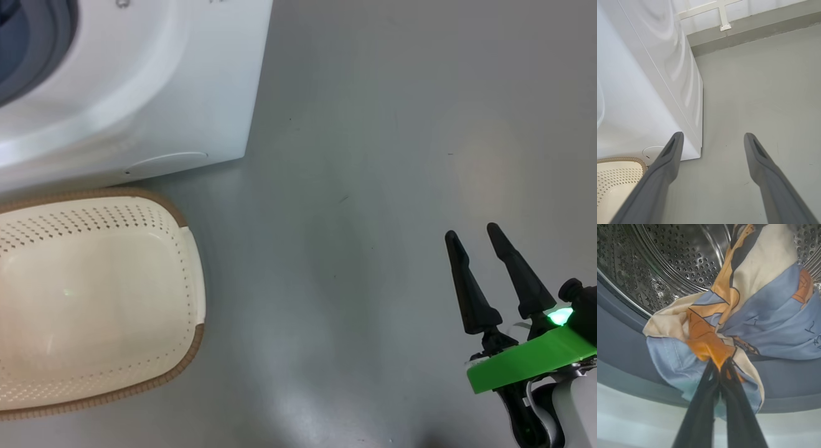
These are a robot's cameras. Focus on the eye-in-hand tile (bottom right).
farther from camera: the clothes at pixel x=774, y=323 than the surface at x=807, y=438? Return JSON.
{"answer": false}

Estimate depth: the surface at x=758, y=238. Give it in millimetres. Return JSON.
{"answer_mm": 110}

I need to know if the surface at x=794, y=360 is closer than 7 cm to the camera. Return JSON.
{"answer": false}

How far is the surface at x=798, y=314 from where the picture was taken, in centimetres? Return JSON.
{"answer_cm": 11.0}

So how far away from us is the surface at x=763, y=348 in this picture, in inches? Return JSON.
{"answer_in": 5.2}

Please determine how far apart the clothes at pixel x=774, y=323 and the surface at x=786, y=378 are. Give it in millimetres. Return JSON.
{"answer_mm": 53}

